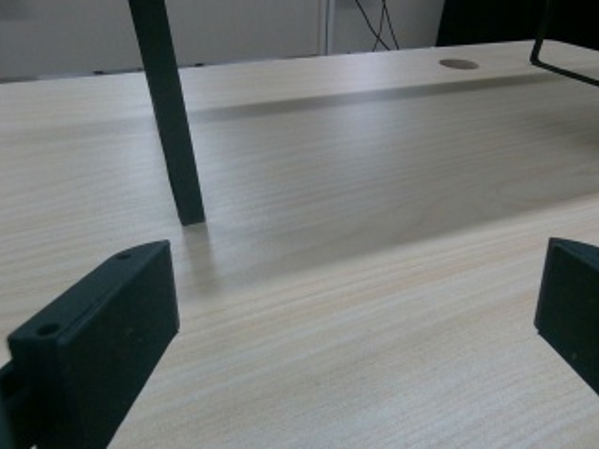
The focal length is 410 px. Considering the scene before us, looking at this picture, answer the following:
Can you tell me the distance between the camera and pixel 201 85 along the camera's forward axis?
0.360 m

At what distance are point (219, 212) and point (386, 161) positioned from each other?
10.6 cm

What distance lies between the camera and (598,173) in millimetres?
236

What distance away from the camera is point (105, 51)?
1.476m

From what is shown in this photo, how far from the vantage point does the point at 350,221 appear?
0.629 feet

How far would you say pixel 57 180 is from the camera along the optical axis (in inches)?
8.75

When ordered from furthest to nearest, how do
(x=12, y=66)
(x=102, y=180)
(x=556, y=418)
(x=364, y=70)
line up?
1. (x=12, y=66)
2. (x=364, y=70)
3. (x=102, y=180)
4. (x=556, y=418)

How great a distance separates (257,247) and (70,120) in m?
0.201

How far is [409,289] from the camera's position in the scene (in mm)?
155

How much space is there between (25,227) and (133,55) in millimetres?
1537

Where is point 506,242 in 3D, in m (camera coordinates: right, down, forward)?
(0.094, 0.008, 0.179)

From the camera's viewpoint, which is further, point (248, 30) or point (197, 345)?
point (248, 30)

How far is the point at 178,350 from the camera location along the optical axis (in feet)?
0.434

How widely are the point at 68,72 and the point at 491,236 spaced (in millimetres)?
1673

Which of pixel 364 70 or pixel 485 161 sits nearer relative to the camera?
pixel 485 161

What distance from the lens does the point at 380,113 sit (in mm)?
311

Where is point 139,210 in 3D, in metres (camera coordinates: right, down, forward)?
(-0.076, -0.007, 0.199)
